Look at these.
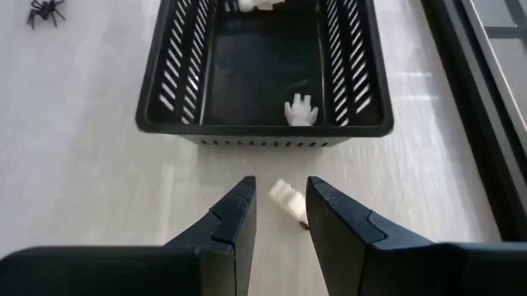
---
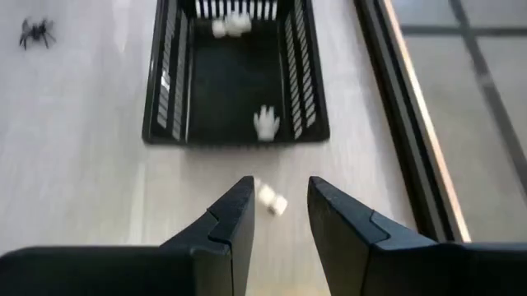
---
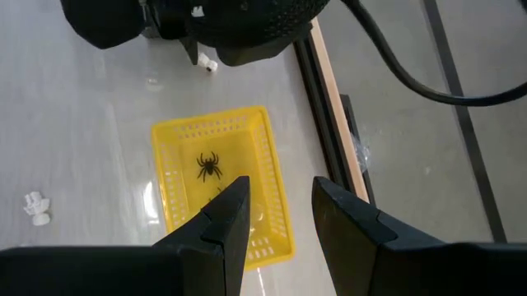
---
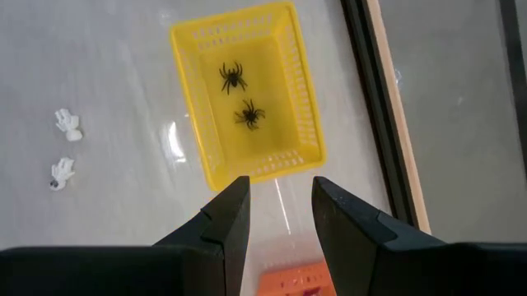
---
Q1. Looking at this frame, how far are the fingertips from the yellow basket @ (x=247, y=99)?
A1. 196 mm from the fingertips.

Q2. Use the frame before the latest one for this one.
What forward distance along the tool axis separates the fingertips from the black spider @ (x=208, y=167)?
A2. 180 mm along the approach axis.

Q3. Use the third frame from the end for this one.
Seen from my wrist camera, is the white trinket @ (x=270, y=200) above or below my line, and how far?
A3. Offset is 52 mm down.

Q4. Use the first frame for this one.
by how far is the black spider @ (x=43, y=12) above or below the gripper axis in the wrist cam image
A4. Nudge it 81 mm up.

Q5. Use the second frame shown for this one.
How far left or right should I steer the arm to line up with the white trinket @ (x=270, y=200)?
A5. 4 mm to the left.

